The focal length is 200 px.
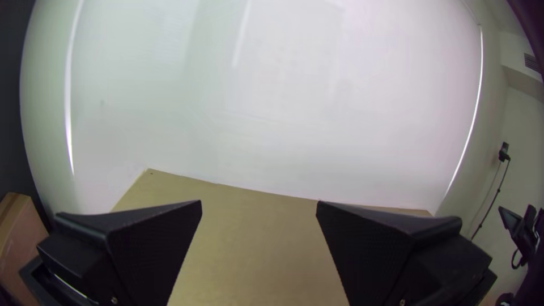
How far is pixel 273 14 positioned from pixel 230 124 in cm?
32.2

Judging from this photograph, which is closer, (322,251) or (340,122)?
(322,251)

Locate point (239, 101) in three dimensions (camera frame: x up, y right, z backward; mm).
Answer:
(139, -52, -493)

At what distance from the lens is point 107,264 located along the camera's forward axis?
0.112ft

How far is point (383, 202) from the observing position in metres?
0.67

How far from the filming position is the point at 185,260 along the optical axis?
29.9cm

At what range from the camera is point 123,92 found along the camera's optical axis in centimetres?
44.7

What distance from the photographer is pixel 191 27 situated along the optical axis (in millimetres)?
405

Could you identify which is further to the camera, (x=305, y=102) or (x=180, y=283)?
(x=305, y=102)

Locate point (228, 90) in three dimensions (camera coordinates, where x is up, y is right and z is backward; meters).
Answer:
(0.167, -0.081, -0.480)

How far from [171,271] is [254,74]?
18.82 inches

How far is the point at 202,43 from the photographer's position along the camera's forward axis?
42.6 centimetres

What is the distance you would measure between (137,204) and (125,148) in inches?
8.88

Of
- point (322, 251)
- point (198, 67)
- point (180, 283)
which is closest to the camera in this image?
point (180, 283)

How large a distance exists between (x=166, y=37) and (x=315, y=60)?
1.325ft

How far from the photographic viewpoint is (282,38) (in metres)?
0.44

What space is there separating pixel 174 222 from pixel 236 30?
49.0 centimetres

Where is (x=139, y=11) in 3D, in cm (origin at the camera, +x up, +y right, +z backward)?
(40.8, -34.1, -35.9)

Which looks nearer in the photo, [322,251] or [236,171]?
[322,251]

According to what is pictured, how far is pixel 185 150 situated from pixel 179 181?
9.0cm

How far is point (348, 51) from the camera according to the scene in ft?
1.50

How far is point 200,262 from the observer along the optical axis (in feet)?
1.01

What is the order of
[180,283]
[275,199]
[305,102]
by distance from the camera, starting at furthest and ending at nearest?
[275,199] > [305,102] > [180,283]
